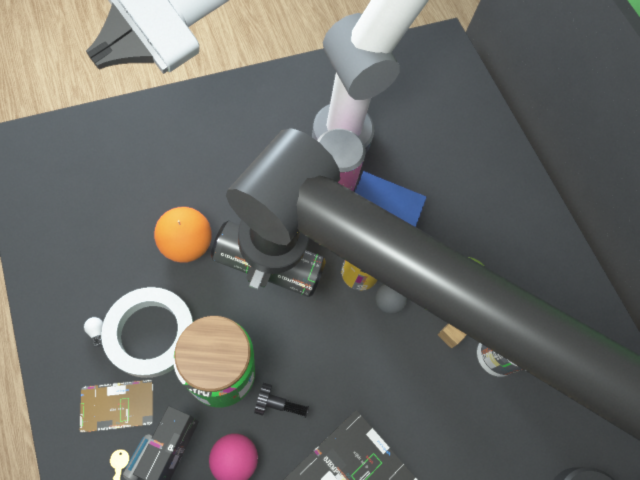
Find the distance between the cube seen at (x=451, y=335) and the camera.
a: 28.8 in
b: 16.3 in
a: 28.8 in
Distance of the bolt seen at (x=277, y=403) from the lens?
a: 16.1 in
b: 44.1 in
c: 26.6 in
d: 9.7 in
c: 26.6 in
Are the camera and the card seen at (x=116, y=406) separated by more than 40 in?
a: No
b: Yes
a: No
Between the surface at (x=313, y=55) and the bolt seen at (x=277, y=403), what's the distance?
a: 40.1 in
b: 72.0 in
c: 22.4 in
c: 22.4 in
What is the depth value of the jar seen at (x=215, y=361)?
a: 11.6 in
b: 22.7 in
b: 22.7 in
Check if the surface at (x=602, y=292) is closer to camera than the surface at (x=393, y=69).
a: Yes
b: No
b: No
